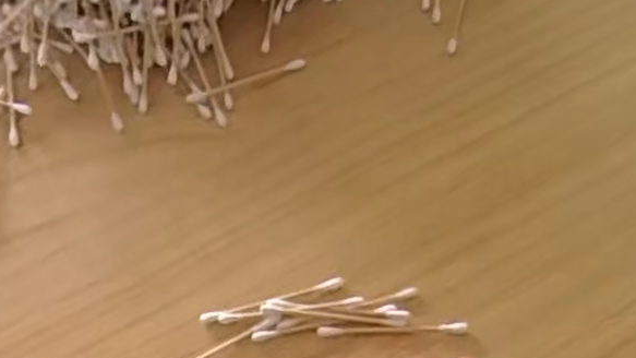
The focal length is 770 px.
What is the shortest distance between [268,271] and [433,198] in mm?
96

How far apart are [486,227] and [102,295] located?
8.01 inches

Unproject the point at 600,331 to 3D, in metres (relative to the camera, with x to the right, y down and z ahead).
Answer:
(0.137, 0.074, 0.362)

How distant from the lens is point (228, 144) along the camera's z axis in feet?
1.48

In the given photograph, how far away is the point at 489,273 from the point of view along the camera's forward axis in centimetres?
38.7

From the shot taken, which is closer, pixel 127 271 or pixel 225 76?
pixel 127 271

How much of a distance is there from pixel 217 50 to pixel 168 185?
0.09 m

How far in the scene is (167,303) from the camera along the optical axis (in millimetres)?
409

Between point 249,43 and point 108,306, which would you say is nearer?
point 108,306

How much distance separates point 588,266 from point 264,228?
0.565 feet

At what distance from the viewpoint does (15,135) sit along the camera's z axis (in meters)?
0.47

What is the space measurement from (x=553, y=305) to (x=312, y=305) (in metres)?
0.12

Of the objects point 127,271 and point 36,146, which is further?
point 36,146

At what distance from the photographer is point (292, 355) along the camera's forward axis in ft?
1.25

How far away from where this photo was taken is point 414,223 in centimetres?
41.0

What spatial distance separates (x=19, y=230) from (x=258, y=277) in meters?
0.14

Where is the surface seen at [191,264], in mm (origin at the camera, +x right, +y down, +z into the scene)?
(-66, 45, 419)

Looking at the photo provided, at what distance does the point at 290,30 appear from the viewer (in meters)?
0.49

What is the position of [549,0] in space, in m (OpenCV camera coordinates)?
(0.142, -0.110, 0.467)

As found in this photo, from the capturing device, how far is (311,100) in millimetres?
459

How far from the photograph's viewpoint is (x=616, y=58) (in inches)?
17.31
